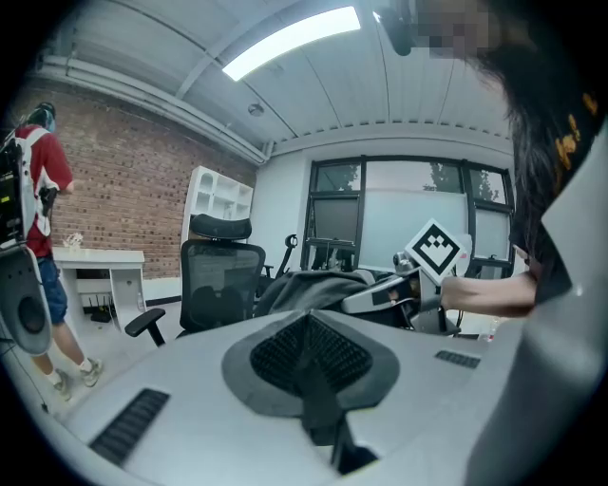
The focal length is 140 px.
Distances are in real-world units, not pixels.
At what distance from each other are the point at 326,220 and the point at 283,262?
106.3 cm

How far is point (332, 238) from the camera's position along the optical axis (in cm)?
229.6

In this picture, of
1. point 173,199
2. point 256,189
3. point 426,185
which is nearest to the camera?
point 173,199

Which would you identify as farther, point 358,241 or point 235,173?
point 235,173

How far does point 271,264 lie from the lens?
2372 millimetres

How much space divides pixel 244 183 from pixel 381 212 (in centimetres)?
238.7

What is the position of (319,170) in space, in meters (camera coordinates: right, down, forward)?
(0.264, -1.287, 2.416)

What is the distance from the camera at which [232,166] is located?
2.158 metres

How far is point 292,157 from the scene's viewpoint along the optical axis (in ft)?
7.555

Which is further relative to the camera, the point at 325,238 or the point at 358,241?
the point at 325,238

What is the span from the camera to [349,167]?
2165mm

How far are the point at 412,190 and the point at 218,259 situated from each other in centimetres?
244.3

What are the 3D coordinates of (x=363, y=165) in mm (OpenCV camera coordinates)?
(921, -1203, 2015)

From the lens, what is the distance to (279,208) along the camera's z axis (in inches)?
92.52

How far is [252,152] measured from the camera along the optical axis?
82.06 inches

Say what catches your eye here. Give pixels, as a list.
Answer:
- thin dark strap (317, 398)

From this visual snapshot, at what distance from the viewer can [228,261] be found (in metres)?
0.787

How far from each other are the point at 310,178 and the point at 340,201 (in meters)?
0.685
